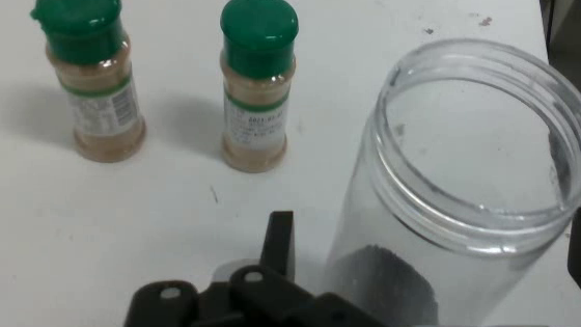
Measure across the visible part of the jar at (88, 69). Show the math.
Actual size ≈ 3.4 cm
Opposite edges: (59, 80), (128, 56)
Size in pixels = √((128 - 59)² + (80 - 56)²) = 73 px
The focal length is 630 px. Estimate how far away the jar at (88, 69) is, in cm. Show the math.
Distance = focal length × actual size / size in pixels = 630 × 3.4 / 73 = 29.3 cm
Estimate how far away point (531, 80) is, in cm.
18.6
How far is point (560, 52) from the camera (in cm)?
122.2
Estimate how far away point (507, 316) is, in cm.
32.8
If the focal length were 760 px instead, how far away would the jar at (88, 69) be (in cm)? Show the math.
Distance = focal length × actual size / size in pixels = 760 × 3.4 / 73 = 35.4 cm
